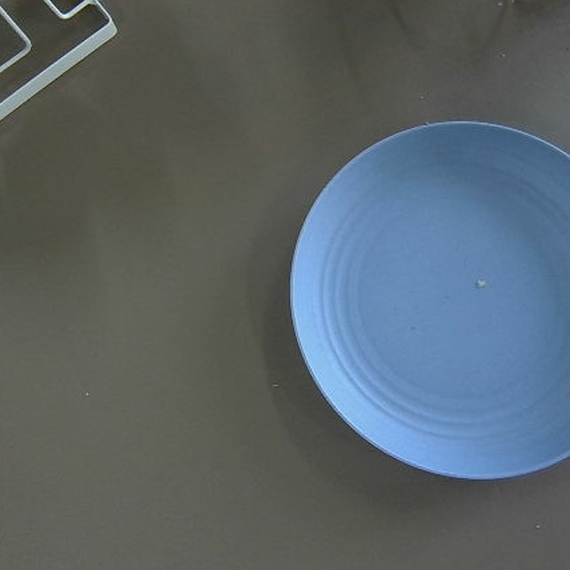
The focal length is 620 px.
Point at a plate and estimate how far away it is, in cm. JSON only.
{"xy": [472, 284], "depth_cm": 41.4}
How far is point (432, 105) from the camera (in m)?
0.443
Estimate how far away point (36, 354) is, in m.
0.413
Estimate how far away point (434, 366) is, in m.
0.402
